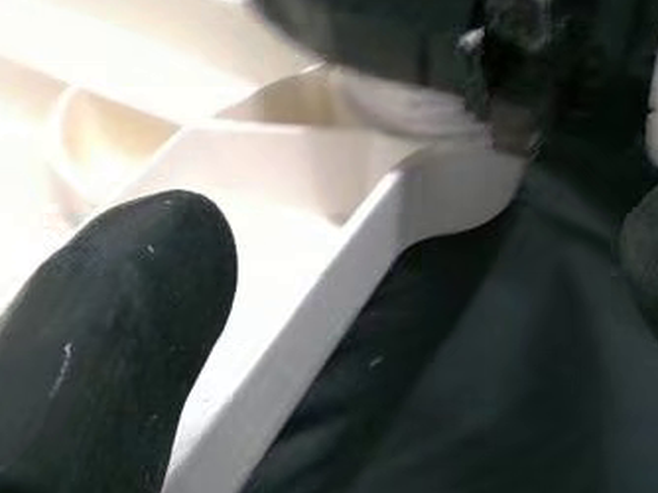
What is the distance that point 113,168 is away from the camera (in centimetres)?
21.7

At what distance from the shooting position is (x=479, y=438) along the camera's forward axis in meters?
0.184

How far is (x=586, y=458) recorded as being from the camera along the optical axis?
0.179m

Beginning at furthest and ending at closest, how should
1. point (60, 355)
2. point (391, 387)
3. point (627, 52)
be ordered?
point (391, 387) → point (627, 52) → point (60, 355)

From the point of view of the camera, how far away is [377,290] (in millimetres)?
208

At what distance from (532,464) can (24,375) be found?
0.139m

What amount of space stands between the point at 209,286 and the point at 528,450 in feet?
0.375

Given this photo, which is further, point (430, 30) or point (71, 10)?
point (71, 10)

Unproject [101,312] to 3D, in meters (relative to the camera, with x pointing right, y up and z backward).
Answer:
(-0.019, -0.006, -0.070)

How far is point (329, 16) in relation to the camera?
157mm

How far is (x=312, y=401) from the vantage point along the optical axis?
19.1 centimetres

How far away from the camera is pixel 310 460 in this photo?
0.182 m

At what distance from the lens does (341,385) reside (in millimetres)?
193

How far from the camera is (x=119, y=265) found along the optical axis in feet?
0.252

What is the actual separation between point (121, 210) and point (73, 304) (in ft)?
0.076

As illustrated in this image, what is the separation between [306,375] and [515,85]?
79 mm

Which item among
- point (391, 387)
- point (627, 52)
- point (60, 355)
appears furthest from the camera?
point (391, 387)

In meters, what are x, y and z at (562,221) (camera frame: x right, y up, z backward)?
(0.064, 0.007, -0.220)

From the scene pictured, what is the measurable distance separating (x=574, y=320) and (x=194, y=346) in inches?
5.37

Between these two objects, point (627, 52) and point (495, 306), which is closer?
point (627, 52)

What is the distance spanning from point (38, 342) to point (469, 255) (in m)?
0.161

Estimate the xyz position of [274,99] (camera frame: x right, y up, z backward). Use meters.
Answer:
(-0.014, 0.039, -0.211)

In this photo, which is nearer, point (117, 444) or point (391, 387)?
point (117, 444)
